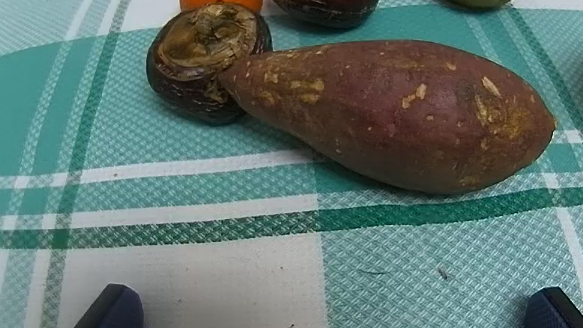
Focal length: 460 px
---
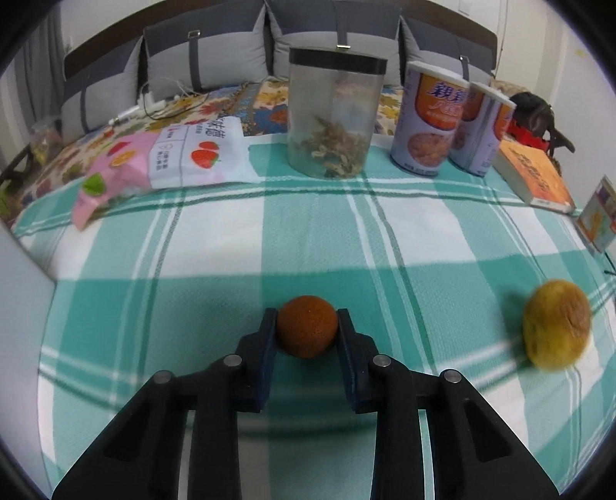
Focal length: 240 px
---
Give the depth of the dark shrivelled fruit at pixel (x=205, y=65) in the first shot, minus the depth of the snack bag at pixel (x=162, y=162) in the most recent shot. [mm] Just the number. -45
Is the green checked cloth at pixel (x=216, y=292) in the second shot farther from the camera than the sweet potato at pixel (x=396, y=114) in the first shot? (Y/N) Y
